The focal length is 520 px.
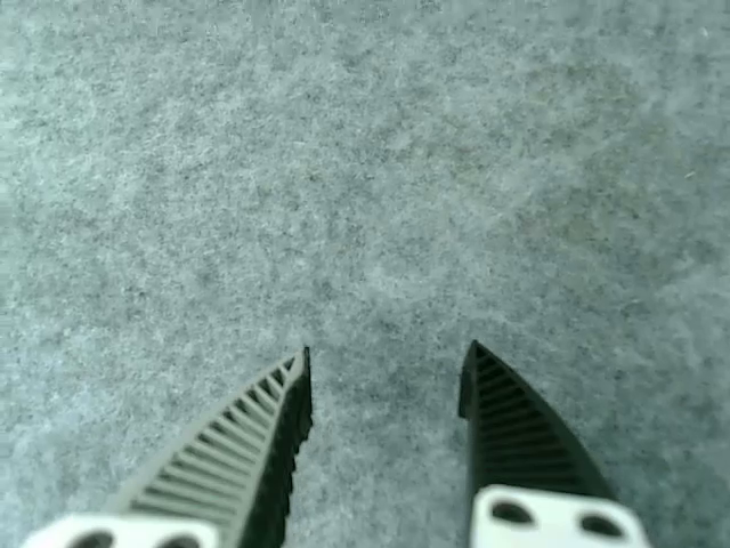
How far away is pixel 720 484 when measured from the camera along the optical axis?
6.17 inches

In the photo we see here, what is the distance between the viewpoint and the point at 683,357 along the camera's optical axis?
162mm

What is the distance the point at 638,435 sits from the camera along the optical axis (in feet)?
0.527

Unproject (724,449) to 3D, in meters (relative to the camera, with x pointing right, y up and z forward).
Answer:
(0.113, -0.055, 0.158)

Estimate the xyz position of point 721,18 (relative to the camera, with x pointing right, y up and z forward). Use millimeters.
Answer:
(130, 89, 181)

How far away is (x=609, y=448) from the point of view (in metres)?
0.161

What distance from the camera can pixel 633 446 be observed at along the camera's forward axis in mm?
160

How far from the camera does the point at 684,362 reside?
6.36 inches

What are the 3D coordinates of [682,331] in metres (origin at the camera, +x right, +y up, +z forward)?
(0.103, -0.019, 0.163)

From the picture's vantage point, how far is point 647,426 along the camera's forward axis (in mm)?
161

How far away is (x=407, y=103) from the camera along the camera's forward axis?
18.4 centimetres

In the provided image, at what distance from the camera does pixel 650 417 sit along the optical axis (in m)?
0.161
